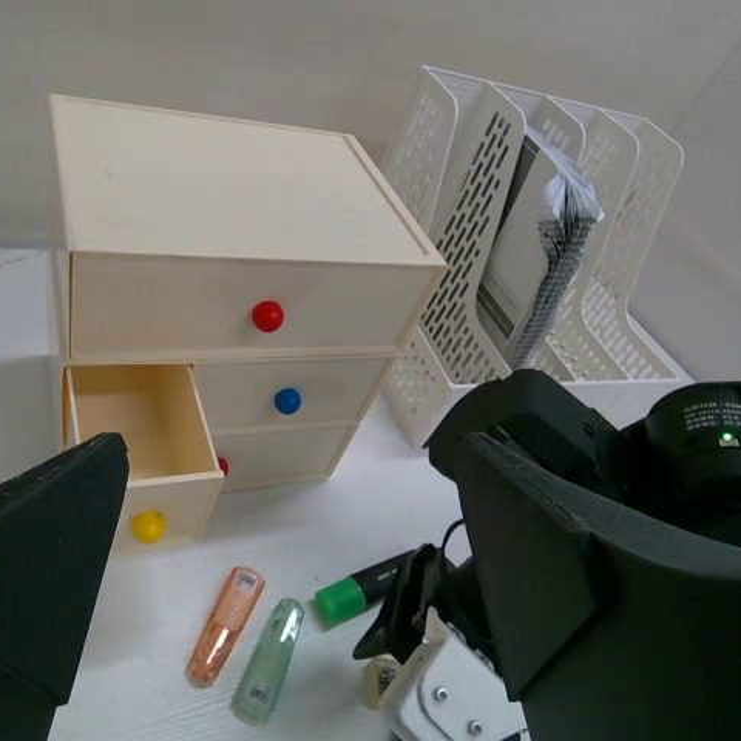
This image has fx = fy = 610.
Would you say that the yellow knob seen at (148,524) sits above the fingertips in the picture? no
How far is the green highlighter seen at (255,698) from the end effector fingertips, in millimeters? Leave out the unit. 308
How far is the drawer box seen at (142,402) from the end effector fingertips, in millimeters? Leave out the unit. 291
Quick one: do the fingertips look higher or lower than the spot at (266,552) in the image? higher
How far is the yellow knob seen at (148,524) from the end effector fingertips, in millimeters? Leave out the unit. 210
